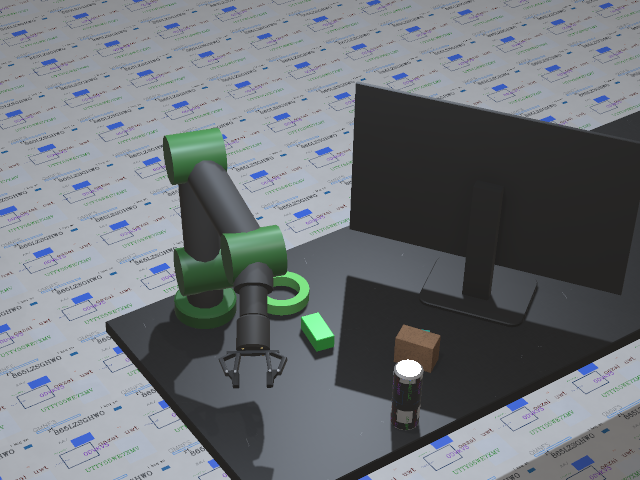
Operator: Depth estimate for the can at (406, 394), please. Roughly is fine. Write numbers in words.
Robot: Two hundred fifty-two centimetres.
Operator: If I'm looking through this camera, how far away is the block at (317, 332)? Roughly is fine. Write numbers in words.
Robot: Two hundred seventy-five centimetres.
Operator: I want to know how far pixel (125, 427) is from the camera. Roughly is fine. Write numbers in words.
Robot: Three hundred fifty-eight centimetres.
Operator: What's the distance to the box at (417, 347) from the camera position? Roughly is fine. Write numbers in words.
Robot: Two hundred sixty-eight centimetres.
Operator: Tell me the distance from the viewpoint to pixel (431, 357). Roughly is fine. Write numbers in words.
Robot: Two hundred sixty-eight centimetres.
